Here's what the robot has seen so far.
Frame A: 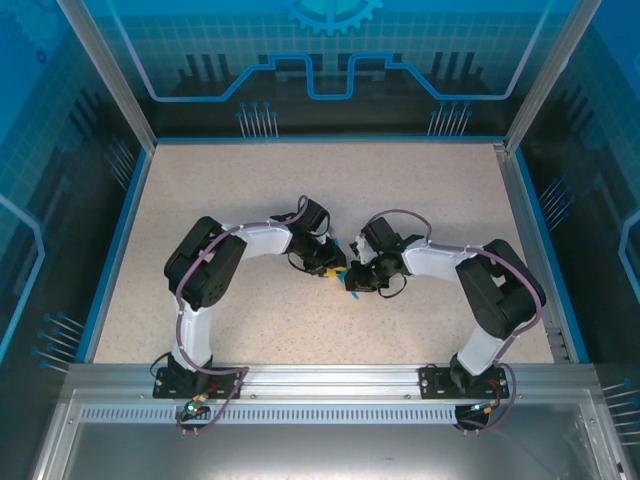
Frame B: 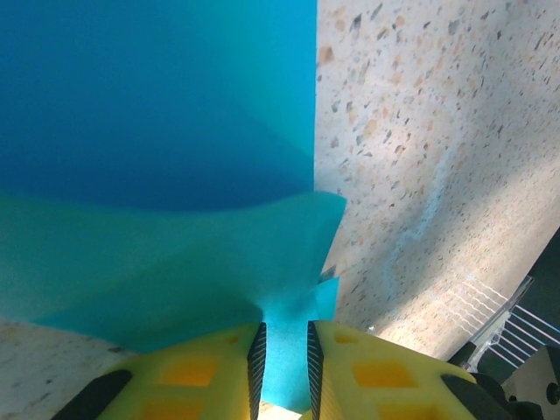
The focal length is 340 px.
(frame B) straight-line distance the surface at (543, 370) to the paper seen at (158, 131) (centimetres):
14.4
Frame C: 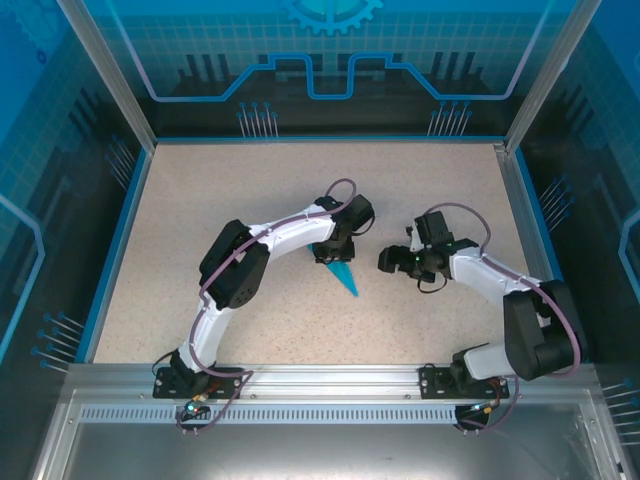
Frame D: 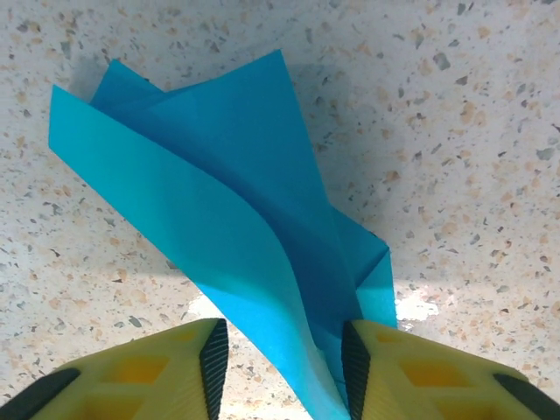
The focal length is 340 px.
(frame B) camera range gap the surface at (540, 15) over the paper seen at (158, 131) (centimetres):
5.8
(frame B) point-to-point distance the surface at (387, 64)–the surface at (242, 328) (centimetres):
6.8
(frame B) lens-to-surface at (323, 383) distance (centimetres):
6.9
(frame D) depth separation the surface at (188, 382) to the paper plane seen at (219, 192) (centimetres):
2.6
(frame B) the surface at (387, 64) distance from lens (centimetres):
7.4
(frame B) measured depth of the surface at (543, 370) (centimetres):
11.7
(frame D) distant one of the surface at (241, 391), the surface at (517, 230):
surface at (241, 391)
